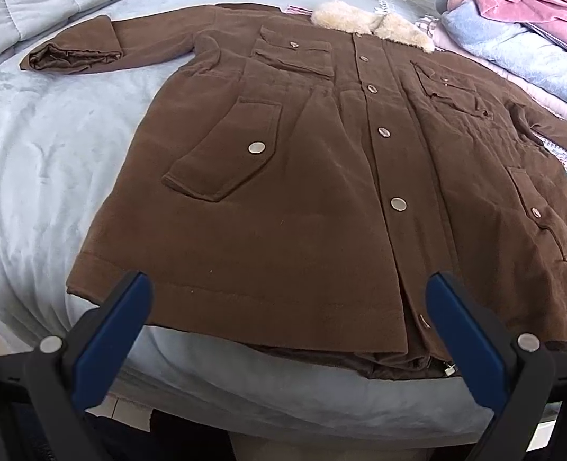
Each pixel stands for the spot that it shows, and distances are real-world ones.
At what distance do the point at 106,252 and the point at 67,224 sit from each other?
8.3 centimetres

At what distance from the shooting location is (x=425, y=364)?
0.183 m

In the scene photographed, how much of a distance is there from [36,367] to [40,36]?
528 millimetres

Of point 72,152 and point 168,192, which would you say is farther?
point 72,152

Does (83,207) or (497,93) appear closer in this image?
(83,207)

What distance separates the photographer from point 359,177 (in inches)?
10.62

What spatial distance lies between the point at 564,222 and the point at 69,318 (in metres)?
0.511

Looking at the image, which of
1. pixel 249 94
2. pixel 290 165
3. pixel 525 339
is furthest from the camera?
pixel 249 94

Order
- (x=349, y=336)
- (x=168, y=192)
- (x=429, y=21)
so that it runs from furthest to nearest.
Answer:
(x=429, y=21)
(x=168, y=192)
(x=349, y=336)

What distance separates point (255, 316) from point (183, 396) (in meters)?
0.137

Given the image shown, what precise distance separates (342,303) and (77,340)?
0.152 m

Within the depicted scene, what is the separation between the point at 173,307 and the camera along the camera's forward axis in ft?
0.577

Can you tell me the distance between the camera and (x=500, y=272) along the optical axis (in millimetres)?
221

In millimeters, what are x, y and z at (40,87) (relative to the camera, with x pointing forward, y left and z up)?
(311, 327, 175)

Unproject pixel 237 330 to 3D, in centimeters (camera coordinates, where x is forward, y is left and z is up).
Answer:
(17.5, 2.6, -5.7)

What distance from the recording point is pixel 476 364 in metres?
0.072

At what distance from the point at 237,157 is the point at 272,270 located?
0.108 m

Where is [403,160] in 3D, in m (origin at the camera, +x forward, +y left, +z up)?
(0.307, -0.122, 0.068)

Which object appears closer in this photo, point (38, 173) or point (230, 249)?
point (230, 249)

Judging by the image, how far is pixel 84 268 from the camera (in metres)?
0.169

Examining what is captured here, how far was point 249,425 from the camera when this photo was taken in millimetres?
293

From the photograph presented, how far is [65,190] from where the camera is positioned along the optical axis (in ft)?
0.794

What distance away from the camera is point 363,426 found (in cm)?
23.1
